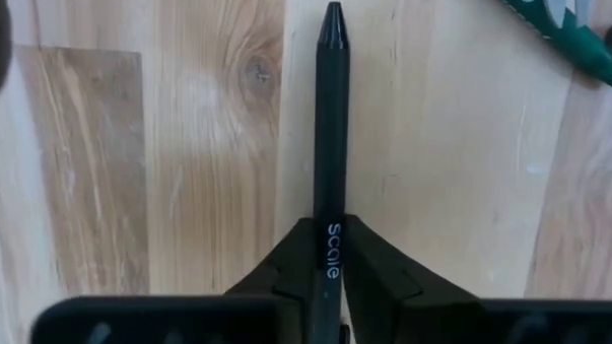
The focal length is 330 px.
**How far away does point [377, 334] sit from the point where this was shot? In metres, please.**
The depth is 0.072 m.

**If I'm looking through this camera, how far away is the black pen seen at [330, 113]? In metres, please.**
I'd estimate 0.083 m.

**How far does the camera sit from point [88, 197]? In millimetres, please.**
I'd estimate 98 mm.

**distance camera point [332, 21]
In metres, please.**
Maybe 0.079 m.

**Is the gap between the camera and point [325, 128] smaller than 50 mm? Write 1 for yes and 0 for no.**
0

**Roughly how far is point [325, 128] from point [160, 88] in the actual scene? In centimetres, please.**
It's about 4.6 cm.

